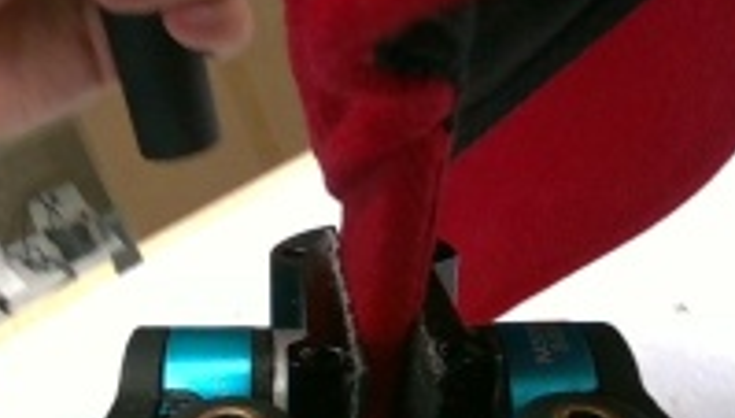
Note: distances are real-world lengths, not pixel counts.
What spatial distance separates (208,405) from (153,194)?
195.6 cm

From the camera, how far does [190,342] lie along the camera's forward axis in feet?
0.286

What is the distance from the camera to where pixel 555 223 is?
6.71 inches

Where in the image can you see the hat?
[596, 46]

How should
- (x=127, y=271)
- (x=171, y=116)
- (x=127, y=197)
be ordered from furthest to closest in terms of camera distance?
(x=127, y=197)
(x=127, y=271)
(x=171, y=116)

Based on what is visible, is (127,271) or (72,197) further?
(72,197)

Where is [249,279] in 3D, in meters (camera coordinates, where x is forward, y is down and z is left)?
(0.444, 0.039, 0.067)

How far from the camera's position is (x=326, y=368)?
0.083m

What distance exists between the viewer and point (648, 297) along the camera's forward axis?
1.058 feet

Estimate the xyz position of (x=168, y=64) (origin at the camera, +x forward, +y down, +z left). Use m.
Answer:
(0.202, -0.037, 0.051)

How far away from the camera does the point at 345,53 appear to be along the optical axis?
0.074 m

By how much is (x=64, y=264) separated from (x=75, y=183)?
0.752 ft

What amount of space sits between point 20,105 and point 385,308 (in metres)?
0.151

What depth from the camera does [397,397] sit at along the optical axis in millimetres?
91

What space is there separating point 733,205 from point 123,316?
316 millimetres

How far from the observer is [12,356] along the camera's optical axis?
0.454m

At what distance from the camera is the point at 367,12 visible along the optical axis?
71 mm

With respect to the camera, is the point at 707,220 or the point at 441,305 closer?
the point at 441,305
